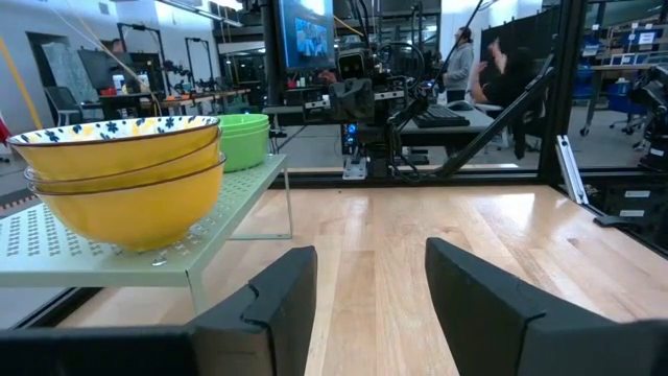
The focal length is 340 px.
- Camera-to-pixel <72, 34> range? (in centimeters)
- 363.9cm
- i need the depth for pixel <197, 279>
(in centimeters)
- 22.4cm
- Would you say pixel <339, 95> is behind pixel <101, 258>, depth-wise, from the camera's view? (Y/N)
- Y
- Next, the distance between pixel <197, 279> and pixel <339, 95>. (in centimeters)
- 39.0cm
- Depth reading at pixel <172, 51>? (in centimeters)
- 435.3cm
